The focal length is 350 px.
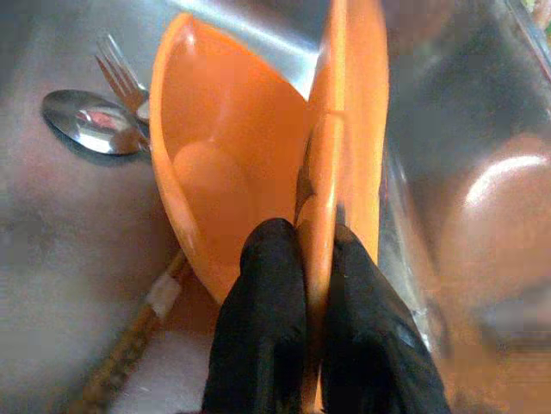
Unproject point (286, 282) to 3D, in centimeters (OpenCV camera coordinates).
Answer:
(0.1, 1.4, 6.5)

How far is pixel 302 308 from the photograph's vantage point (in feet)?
0.201

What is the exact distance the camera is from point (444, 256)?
300 mm

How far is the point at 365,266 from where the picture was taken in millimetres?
67

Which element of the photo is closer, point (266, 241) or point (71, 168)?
point (266, 241)

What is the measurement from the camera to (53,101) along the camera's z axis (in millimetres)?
182

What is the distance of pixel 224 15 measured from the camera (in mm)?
285

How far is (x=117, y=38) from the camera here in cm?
22.3

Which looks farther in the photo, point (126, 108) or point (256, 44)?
point (256, 44)

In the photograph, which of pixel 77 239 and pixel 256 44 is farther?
pixel 256 44

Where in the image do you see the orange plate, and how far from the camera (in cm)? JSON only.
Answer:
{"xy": [216, 172], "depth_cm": 22.0}

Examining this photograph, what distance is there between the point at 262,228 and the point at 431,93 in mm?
299

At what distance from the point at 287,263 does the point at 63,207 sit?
15.0cm

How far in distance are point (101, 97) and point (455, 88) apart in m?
0.280

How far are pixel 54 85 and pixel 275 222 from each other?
171 mm

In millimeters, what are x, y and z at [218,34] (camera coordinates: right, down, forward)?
(-32, -92, 186)

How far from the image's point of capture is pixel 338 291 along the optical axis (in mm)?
65

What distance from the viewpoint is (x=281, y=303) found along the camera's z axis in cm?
6.1
